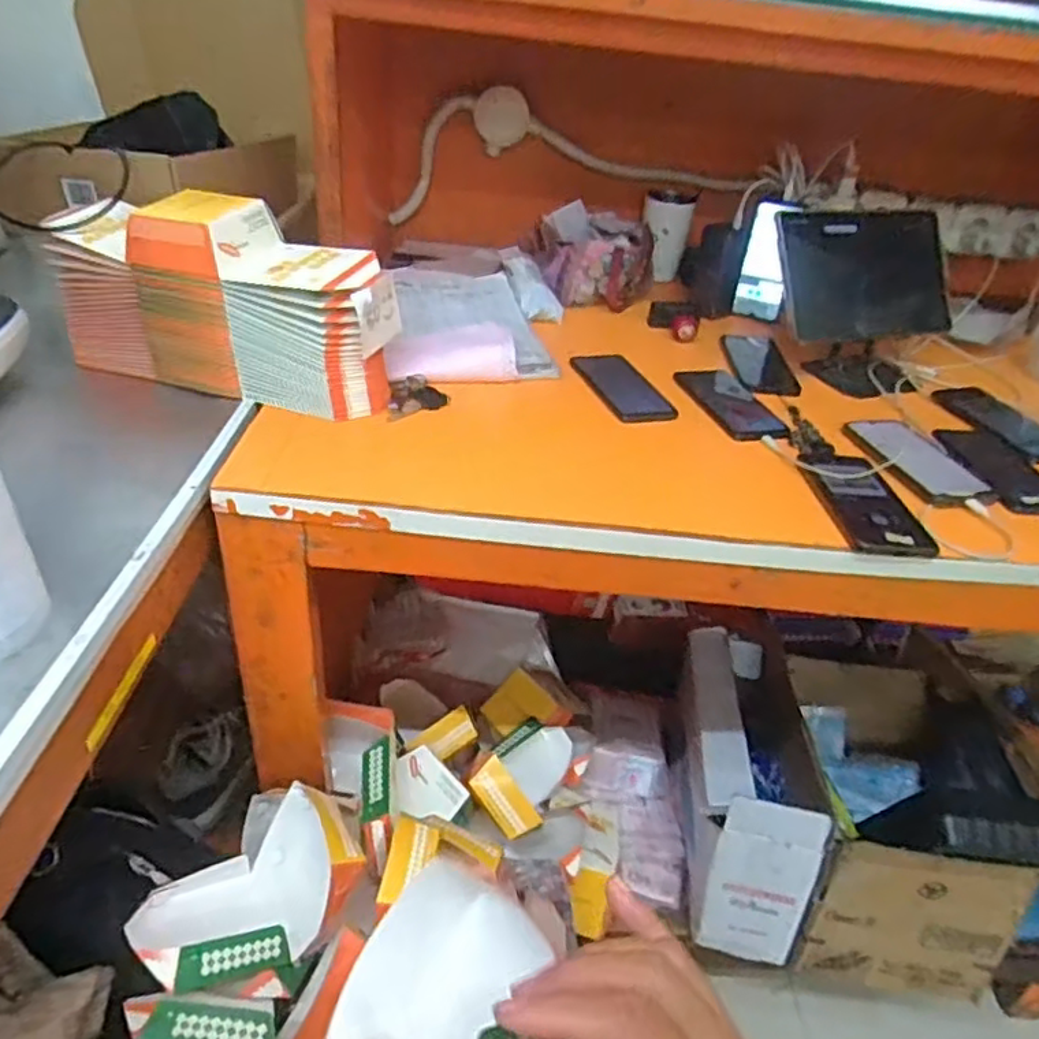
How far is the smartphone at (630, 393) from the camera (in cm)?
92.9
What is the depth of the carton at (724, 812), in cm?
111.3
